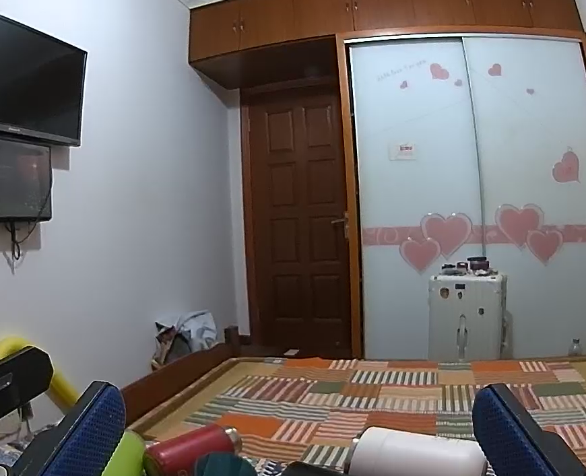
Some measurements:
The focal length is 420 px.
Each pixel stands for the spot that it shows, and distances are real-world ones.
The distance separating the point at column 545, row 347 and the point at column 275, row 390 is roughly 5.4 feet.
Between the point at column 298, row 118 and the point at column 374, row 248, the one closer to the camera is the point at column 374, row 248.
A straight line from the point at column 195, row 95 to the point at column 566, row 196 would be 8.0 feet long.
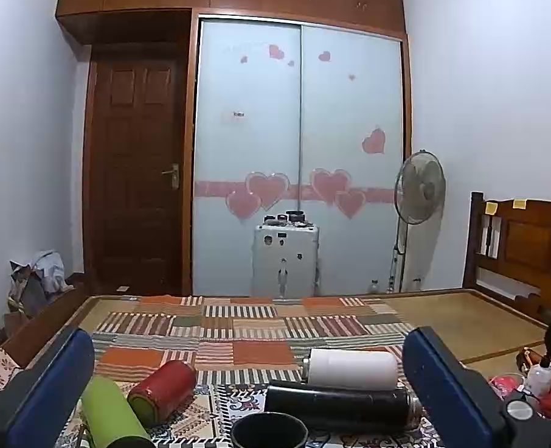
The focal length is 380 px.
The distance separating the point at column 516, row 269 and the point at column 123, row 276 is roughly 9.2 feet.
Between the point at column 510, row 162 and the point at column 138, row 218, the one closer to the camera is the point at column 510, row 162.
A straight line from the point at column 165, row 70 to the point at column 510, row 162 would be 8.5 feet long.
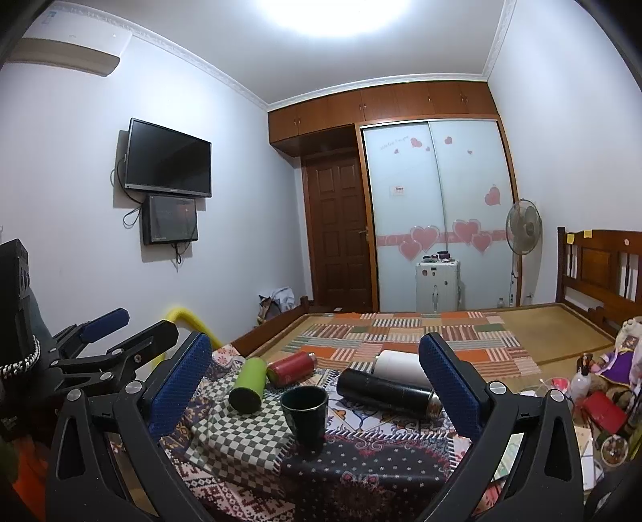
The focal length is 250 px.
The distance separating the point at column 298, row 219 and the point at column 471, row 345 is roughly 8.8 feet.
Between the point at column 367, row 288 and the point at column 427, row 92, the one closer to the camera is the point at column 427, row 92.
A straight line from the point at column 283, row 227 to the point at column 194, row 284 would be 4.8 feet long.
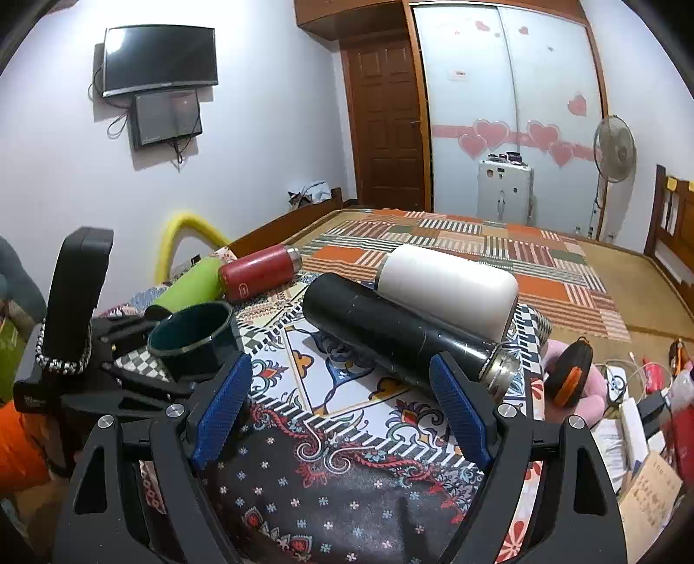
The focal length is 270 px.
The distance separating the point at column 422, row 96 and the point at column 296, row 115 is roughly 3.4 feet.
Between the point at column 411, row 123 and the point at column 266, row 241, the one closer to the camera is the point at column 266, row 241.
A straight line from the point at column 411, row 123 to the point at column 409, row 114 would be 0.3 feet long.
